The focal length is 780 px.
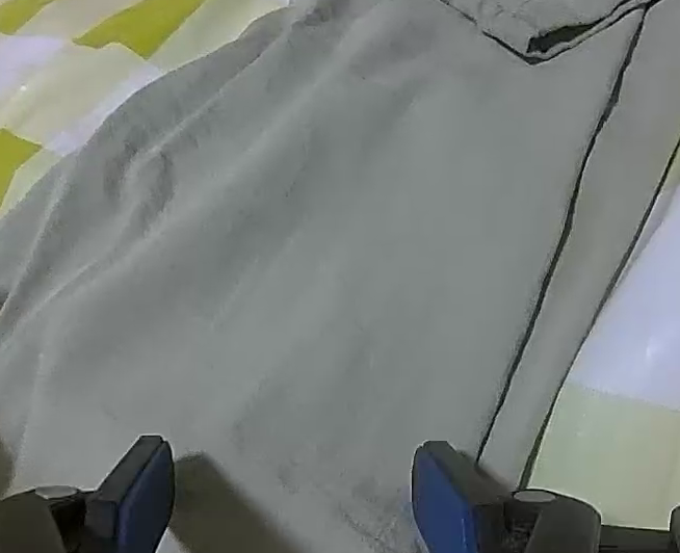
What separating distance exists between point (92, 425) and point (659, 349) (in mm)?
128

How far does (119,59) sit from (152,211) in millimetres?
111

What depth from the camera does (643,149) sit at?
0.627 ft

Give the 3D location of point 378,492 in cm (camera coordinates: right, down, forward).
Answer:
(0.8, 4.3, 15.1)

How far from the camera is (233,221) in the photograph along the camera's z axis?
0.657 feet

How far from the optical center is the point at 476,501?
0.11 m

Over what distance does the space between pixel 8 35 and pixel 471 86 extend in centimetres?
24.5

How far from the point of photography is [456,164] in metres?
0.20

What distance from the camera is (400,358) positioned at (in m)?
0.17

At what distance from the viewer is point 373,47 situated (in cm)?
23.3

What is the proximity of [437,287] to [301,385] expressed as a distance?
0.131 feet

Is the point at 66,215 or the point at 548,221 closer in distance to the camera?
the point at 548,221

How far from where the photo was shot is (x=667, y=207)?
17.8cm

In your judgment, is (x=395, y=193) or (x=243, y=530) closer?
(x=243, y=530)

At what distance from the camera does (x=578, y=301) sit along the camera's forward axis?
0.17m

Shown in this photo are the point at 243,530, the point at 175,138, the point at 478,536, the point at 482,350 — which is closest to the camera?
the point at 478,536

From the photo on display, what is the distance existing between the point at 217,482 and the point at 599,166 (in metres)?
0.12

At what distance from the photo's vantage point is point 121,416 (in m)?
0.17

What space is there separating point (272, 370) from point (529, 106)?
103 mm

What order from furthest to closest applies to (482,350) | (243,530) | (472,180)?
1. (472,180)
2. (482,350)
3. (243,530)

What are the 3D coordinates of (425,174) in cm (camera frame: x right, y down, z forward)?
(2.3, -2.7, 20.3)

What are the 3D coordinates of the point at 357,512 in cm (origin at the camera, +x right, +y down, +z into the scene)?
(0.4, 4.6, 14.8)
